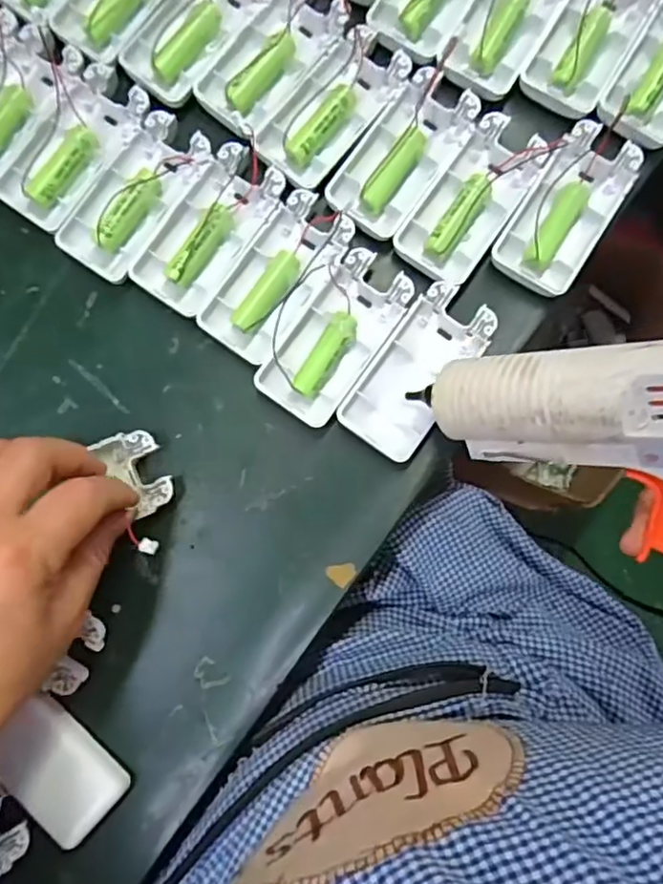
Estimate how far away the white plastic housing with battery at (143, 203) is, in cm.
33.8
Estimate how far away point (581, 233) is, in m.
0.329
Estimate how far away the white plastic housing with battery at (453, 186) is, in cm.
33.7
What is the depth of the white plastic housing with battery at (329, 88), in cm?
34.2
